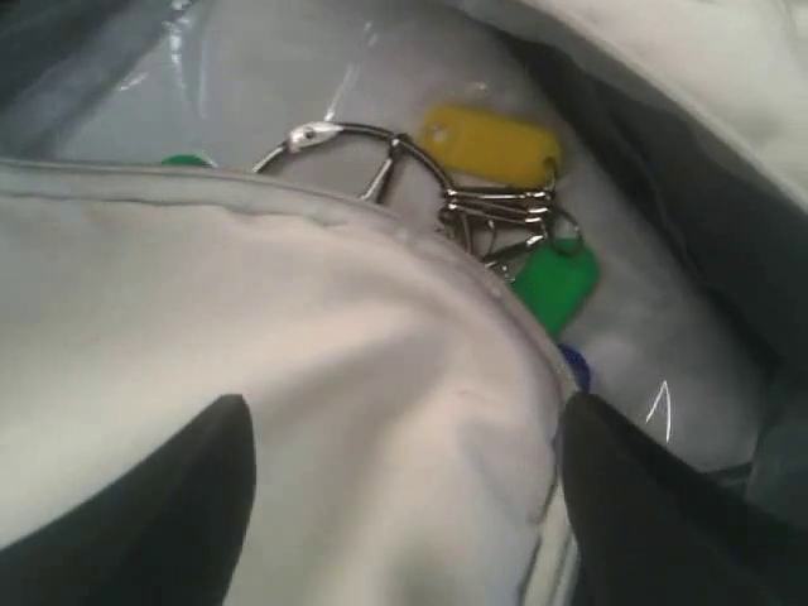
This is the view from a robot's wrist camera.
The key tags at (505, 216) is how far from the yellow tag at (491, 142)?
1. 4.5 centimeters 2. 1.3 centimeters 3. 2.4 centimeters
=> 3
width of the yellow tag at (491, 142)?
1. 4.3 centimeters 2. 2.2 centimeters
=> 2
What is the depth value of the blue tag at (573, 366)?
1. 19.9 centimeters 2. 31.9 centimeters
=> 1
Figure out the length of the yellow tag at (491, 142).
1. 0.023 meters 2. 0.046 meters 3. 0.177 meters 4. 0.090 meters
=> 2
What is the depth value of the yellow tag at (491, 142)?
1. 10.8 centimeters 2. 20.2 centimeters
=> 2
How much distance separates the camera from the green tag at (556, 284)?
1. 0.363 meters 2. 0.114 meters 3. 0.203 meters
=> 3
